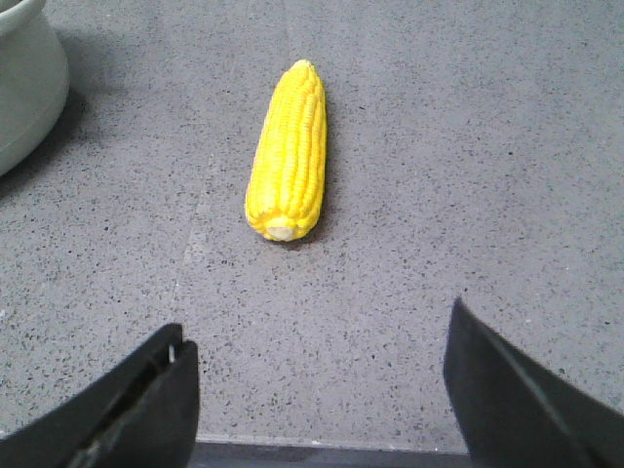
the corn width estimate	0.049 m
